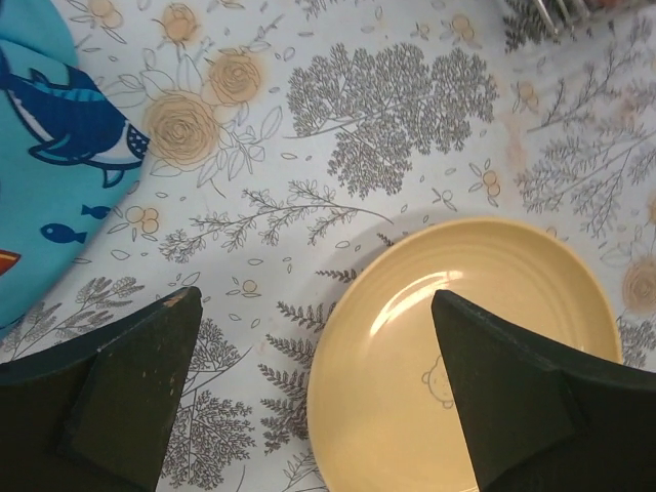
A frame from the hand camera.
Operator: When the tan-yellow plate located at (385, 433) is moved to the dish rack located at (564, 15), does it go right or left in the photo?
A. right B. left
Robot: A.
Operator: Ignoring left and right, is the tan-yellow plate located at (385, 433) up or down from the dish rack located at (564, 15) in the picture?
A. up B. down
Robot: B.
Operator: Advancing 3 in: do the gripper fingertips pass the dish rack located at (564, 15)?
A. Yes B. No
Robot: B.
